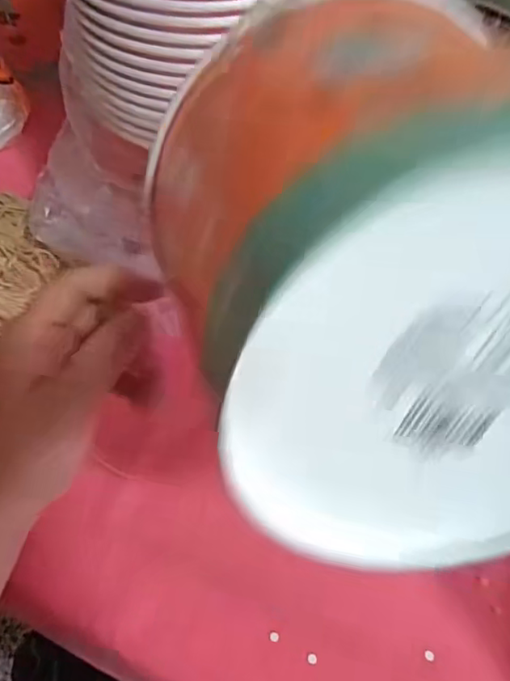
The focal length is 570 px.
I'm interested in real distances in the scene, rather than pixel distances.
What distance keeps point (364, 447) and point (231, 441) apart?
0.043 meters

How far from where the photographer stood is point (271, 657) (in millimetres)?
329

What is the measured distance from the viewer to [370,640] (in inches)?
13.36

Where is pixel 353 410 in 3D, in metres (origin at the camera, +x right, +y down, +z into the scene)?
(0.025, 0.019, 0.155)

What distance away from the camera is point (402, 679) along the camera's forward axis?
33.2cm

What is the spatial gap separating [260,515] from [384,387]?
0.048 m

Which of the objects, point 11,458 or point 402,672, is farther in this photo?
point 402,672

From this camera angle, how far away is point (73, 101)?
381mm

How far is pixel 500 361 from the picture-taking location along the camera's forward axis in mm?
154

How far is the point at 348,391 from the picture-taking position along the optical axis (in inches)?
5.91

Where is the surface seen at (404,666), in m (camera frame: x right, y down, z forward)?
(0.085, 0.188, 0.336)

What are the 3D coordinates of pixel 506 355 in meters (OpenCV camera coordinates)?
(0.063, 0.004, 0.154)

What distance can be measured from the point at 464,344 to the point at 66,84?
335 mm

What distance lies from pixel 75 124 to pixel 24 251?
115mm

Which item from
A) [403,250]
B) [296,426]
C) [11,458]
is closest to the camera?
[403,250]

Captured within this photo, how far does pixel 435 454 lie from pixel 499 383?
27 mm

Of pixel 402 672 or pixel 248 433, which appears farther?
pixel 402 672

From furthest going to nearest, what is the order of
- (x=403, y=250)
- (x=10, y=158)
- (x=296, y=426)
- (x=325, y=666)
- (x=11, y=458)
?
(x=10, y=158), (x=325, y=666), (x=11, y=458), (x=296, y=426), (x=403, y=250)

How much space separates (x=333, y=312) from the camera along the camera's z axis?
130mm

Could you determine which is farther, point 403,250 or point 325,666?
point 325,666

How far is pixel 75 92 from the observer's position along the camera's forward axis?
0.376 meters

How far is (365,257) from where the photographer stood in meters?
0.122

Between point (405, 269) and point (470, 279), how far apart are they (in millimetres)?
19
